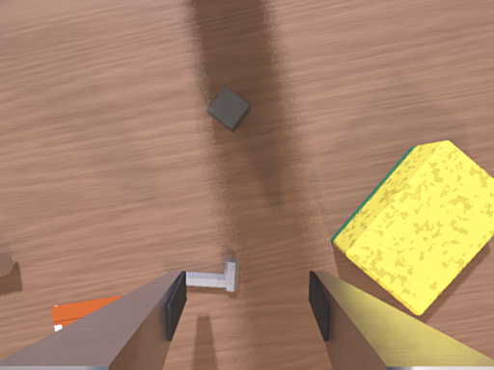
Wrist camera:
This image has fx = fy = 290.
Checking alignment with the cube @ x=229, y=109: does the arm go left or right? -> left
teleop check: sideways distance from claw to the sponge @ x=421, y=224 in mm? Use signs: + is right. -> 96
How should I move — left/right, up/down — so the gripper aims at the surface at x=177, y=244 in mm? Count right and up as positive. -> (-49, 8)
